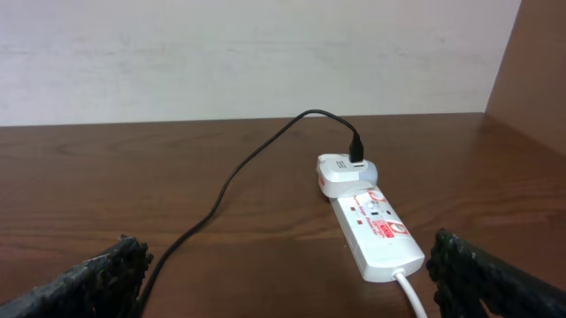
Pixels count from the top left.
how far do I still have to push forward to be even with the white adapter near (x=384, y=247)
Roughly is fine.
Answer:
15 centimetres
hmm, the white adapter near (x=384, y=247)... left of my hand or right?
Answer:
Right
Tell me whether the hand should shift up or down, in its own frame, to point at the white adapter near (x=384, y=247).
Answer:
Down
